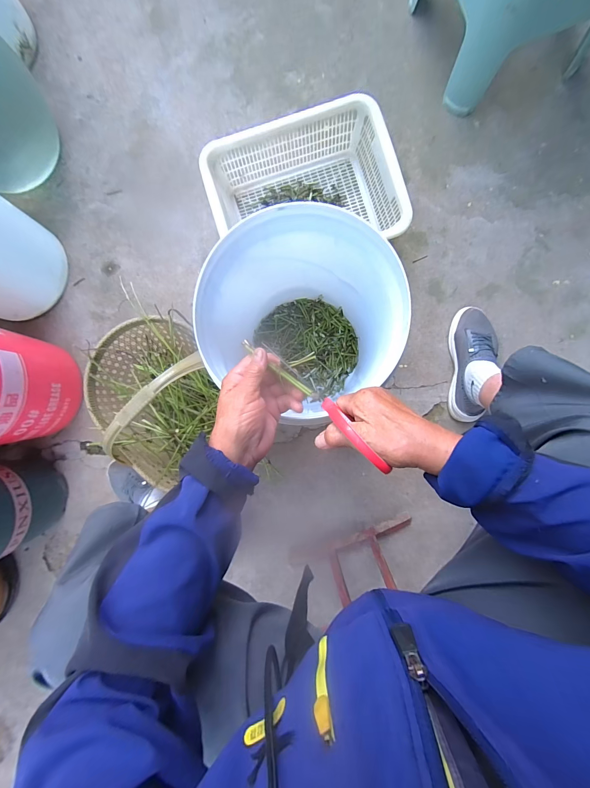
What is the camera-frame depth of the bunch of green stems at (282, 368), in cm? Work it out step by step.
Edges: (244, 340), (314, 393)
Real span across the line of sight ≈ 10.0 cm
Span in pixels = √((314 - 244)² + (393 - 340)²) = 88 px
Focal length ≈ 310 px
Depth = focal length · real span / span in pixels = 310 · 10.0 / 88 = 35.2 cm
